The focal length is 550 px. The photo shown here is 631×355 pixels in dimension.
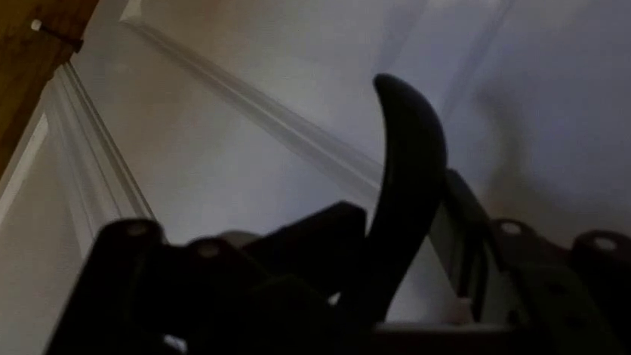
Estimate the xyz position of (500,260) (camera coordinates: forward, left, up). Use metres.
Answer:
(0.116, -0.038, -0.017)

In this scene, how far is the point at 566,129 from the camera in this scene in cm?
19.2

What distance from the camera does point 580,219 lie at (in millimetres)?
178

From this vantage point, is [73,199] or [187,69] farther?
[73,199]

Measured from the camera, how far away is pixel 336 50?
0.315 m

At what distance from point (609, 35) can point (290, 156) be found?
0.559ft

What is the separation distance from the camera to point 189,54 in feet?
1.614

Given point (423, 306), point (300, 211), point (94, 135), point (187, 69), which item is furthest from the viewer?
point (94, 135)

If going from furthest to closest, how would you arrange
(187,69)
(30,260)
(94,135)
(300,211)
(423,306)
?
(30,260) > (94,135) > (187,69) > (300,211) > (423,306)

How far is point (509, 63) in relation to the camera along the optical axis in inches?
8.63

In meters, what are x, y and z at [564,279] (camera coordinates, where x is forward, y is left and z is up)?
(0.103, -0.045, -0.018)

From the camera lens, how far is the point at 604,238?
12.5 cm

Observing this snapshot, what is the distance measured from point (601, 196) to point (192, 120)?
1.057ft

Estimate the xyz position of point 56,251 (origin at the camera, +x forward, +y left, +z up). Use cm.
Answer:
(58.0, 27.6, -7.8)

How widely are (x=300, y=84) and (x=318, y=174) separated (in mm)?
72

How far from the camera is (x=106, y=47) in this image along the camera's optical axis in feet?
2.450

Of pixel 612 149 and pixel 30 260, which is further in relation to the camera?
pixel 30 260

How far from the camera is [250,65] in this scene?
39.1cm

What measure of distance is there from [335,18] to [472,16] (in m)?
0.104

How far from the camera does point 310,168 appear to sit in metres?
0.295

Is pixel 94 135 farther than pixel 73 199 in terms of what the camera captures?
Yes

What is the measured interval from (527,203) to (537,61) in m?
0.056
